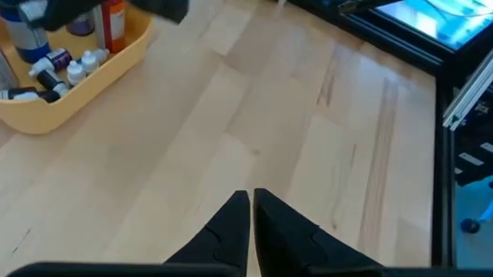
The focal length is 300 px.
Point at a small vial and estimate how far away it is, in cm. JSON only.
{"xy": [56, 60], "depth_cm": 32.9}
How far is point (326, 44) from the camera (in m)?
0.486
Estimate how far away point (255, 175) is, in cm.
34.2
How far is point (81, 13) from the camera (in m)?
0.240
